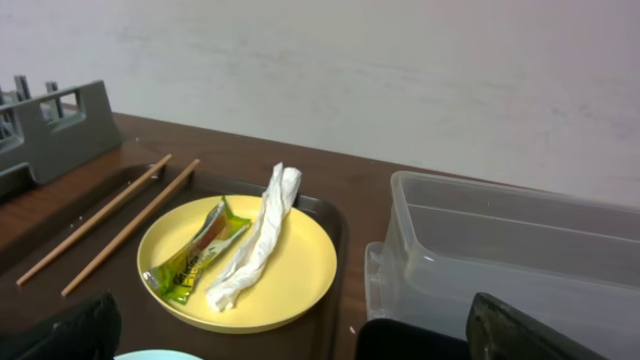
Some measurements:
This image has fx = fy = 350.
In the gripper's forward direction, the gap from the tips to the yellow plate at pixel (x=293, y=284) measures 19.0 cm.
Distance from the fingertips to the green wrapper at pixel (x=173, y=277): 23.2 cm.
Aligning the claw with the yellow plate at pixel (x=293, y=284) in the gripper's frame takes 0.3 cm right and 14.0 cm down.
